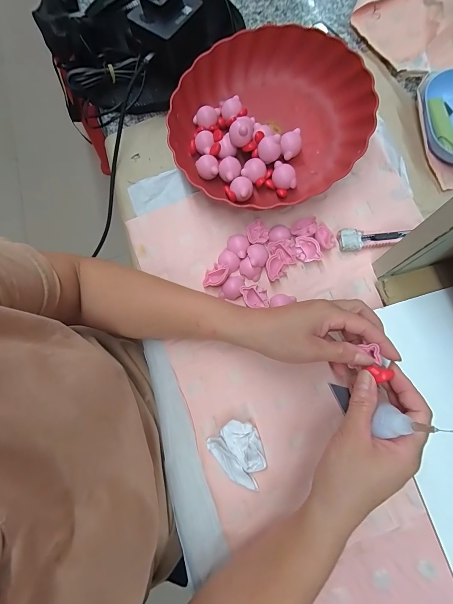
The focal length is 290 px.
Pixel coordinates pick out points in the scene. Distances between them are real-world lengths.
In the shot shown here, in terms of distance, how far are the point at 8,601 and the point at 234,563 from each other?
0.642ft

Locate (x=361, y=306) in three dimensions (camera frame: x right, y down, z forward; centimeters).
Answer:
(13.8, 0.5, 29.3)

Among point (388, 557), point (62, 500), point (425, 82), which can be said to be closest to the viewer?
point (62, 500)

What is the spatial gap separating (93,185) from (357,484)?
1.348m

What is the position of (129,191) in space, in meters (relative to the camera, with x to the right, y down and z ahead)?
(-0.132, -0.151, 0.391)

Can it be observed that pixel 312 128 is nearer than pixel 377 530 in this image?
No

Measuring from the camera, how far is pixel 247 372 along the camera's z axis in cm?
33.5

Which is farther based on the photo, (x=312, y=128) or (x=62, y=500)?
(x=312, y=128)

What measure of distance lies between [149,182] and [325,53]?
11.38 inches

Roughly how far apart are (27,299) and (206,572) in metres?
0.311

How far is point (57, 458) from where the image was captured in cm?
19.8

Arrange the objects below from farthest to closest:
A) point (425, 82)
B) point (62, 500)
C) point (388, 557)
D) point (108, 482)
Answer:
point (425, 82), point (388, 557), point (108, 482), point (62, 500)

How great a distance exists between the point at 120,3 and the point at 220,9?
0.156 metres

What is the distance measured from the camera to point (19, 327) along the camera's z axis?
0.210 metres

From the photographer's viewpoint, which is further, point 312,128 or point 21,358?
point 312,128

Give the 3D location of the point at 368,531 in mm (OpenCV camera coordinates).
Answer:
(143, 232, 290)

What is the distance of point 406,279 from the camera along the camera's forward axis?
33.2 centimetres

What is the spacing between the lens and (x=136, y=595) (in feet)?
0.685

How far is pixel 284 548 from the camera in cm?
23.7

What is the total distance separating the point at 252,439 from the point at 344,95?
0.436 meters

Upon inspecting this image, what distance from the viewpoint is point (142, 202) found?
0.389 m

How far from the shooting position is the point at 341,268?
0.354 meters

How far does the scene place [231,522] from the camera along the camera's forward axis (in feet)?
0.965
